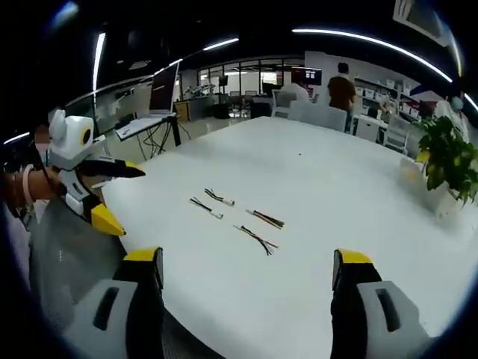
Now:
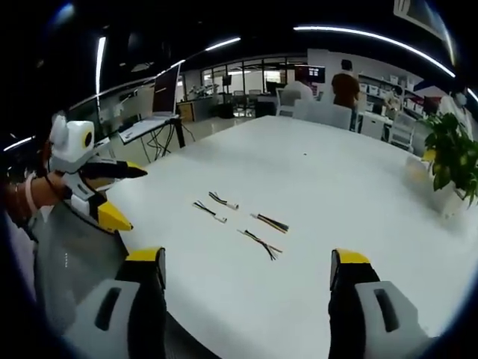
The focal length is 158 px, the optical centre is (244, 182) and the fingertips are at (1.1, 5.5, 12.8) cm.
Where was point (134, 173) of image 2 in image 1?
[132, 172]
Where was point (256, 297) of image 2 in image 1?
[253, 293]
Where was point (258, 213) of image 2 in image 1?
[254, 209]
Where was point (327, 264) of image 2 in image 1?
[329, 264]
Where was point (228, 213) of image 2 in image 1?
[224, 209]
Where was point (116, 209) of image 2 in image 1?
[109, 213]
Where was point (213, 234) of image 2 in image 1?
[209, 231]
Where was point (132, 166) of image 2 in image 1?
[130, 166]
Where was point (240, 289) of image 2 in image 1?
[237, 284]
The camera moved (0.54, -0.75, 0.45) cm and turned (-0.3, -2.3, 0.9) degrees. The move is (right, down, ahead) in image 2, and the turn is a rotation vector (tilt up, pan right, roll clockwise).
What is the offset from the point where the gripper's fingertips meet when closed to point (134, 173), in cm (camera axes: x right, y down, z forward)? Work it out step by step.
In image 1: (132, 172)
Lens distortion: too large to triangulate
Estimated depth ≈ 24.8 cm
Right of the camera ≈ -20.9 cm
Down from the camera ≈ -1.8 cm
Offset = (right, down, depth) - fingertips = (-20.9, -1.8, 24.8) - (1.1, 5.5, 12.8) = (-22.0, -7.3, 12.0) cm
Would the fingertips close on that exact spot? no
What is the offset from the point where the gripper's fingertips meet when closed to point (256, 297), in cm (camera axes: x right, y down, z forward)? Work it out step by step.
In image 1: (253, 293)
Lens distortion: too large to triangulate
Estimated depth ≈ 17.8 cm
Right of the camera ≈ 1.7 cm
Down from the camera ≈ 16.1 cm
Offset = (right, down, depth) - fingertips = (1.7, 16.1, 17.8) - (1.1, 5.5, 12.8) = (0.6, 10.6, 5.0) cm
Would the fingertips close on that exact spot? no
